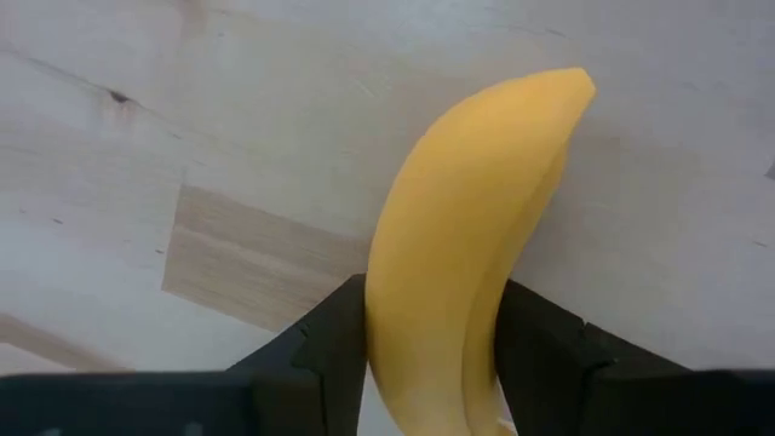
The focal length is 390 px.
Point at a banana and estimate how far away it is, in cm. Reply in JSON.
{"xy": [477, 179], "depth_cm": 7.7}
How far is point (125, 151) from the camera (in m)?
0.120
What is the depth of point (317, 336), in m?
0.069
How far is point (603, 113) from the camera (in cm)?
9.9
